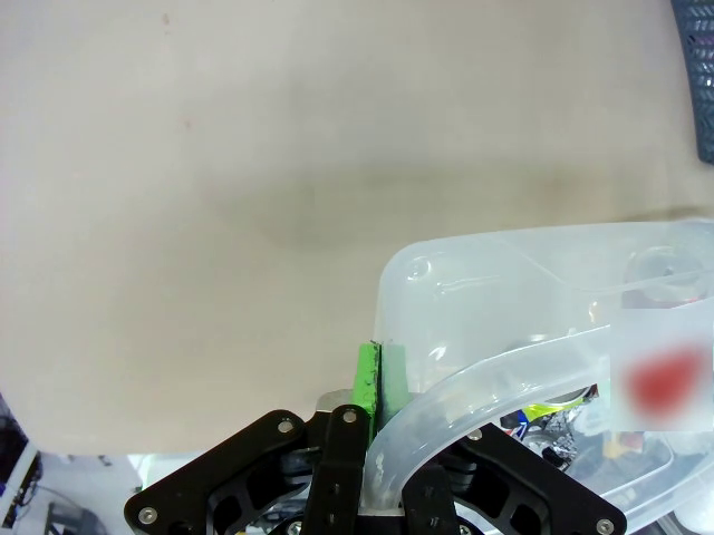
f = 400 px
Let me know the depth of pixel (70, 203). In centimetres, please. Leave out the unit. 28.7
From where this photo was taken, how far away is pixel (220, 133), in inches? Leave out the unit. 11.5
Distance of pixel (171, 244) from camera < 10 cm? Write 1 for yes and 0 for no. 0
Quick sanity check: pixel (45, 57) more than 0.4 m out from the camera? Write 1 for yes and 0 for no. 0
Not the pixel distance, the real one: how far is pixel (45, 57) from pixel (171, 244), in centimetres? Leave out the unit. 21.1
